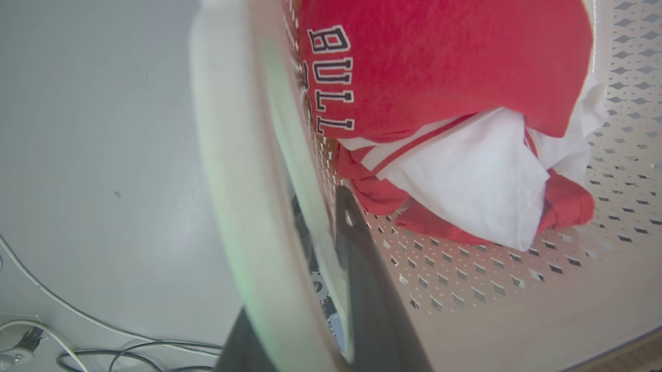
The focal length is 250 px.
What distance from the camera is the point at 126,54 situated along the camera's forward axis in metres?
0.359

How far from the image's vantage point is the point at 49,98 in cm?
35.6

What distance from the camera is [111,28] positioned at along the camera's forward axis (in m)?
0.366

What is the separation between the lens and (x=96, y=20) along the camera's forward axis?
1.184ft

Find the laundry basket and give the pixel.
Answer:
(492, 278)

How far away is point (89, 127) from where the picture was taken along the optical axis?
1.073ft
